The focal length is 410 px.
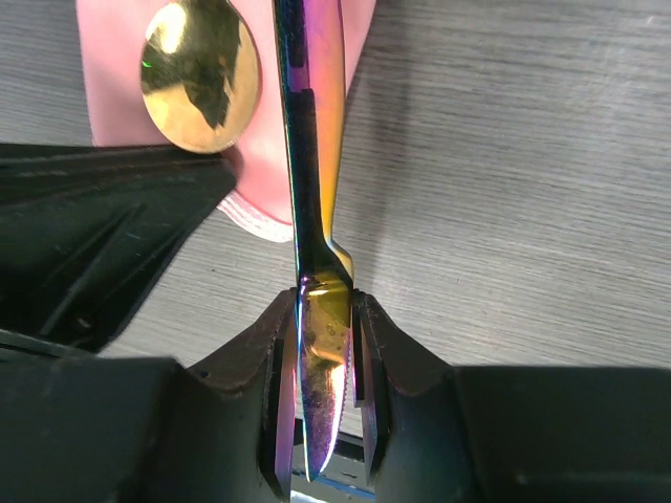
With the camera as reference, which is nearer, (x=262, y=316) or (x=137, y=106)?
(x=262, y=316)

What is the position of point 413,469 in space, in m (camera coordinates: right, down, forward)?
(0.010, 0.028, 0.051)

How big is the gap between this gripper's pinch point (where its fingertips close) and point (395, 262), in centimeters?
4.1

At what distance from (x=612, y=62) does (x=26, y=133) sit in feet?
0.752

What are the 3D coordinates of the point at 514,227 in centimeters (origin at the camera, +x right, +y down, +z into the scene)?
(6.5, -0.8, 15.0)

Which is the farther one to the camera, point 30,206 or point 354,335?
point 354,335

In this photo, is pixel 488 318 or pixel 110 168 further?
pixel 488 318

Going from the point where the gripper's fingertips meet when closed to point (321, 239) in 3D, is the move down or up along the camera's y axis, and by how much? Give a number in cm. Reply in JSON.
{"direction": "up", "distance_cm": 2.2}

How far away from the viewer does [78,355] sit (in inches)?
5.17

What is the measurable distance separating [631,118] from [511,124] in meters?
0.032

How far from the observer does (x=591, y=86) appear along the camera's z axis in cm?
11.4

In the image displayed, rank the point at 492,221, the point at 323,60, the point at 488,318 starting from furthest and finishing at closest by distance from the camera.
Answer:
the point at 488,318 → the point at 492,221 → the point at 323,60

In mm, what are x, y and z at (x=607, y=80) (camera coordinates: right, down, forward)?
(75, -47, 112)

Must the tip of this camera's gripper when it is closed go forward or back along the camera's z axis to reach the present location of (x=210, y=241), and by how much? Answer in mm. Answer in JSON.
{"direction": "forward", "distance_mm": 51}

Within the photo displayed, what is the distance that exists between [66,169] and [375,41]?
0.322 feet

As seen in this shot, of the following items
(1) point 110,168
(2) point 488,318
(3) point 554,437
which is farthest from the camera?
(2) point 488,318

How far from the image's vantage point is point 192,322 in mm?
254

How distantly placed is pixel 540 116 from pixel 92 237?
0.141 metres

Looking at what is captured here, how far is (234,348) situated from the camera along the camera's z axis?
0.295 ft

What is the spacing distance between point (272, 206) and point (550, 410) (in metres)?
0.137

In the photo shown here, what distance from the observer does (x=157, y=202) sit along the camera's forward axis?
135 millimetres

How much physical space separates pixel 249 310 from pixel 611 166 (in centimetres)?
18.0

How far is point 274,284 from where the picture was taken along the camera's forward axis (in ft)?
0.684

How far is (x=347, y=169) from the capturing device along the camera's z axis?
0.501 feet

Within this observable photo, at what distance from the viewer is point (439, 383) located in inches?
1.52

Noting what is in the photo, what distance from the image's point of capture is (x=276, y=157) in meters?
0.145

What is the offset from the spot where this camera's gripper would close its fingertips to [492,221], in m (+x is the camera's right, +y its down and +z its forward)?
(0.060, -0.029, 0.002)
